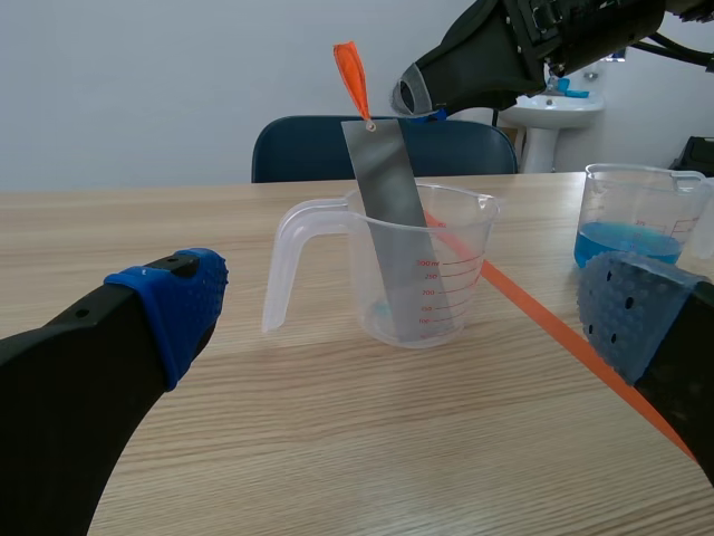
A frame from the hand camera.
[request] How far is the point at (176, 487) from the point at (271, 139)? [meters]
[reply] 0.607 meters.
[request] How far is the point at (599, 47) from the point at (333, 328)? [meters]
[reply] 0.241 meters.
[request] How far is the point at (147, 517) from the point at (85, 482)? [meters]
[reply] 0.129 meters.
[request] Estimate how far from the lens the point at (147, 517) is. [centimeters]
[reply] 17.3 centimeters.
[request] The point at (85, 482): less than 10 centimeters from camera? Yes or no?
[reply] Yes.
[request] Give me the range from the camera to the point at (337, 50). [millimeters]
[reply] 301 millimeters.
